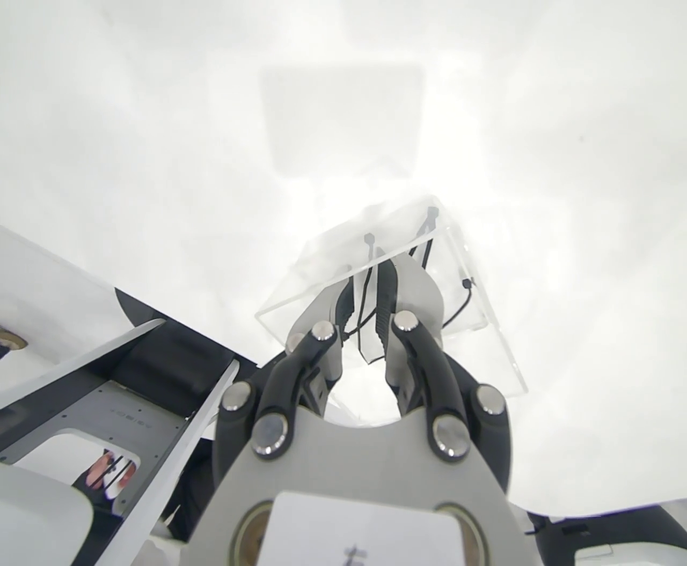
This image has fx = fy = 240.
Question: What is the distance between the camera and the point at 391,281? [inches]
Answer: ~4.1 inches

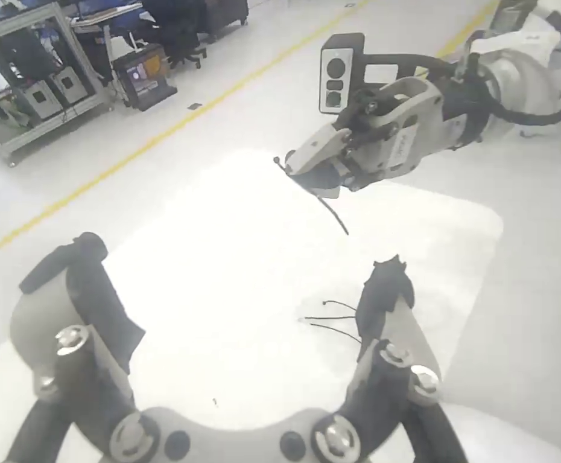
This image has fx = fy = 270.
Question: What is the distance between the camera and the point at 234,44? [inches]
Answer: ~145.9 inches

